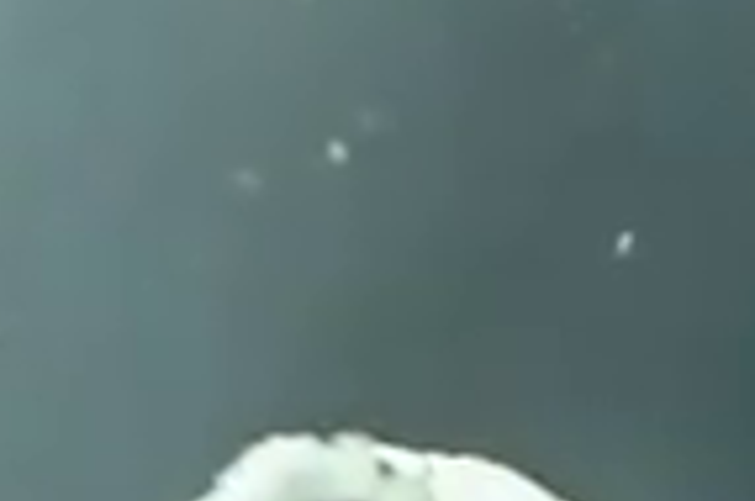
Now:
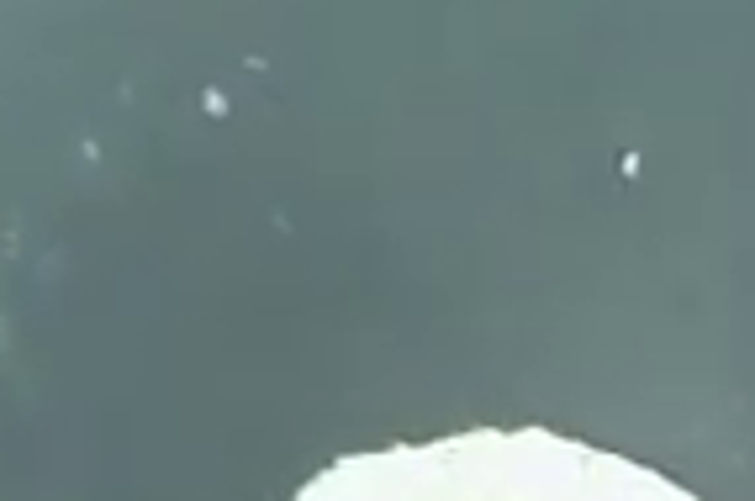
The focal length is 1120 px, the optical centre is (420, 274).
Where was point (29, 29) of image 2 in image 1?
[226, 85]
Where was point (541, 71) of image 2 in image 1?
[571, 161]
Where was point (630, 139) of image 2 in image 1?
[628, 227]
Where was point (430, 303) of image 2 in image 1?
[452, 345]
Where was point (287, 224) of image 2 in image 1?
[367, 265]
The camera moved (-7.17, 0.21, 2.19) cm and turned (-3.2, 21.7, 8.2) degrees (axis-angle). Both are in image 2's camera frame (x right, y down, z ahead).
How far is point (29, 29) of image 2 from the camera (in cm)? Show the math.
Same point in image 1: (226, 85)
Lens distortion: too large to triangulate
Estimated depth ≈ 20.3 cm
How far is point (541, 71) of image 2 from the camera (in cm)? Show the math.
Same point in image 1: (571, 161)
Lens distortion: small
Corrected for the turn = (571, 161) rotated by (3.2, -21.7, -8.2) degrees = (118, 103)
Disparity in x = 118 - 541 = -423 px
Pixels from centre = 118 - 420 = -302 px
Depth = (focal length · move right - pixels from centre · move ahead) / disparity = (1120 · (-7.17) - (-302) · 2.19) / (-423) = (-8030.4 - (-661.38)) / (-423) = -7369.02 / (-423) = 17.4 cm
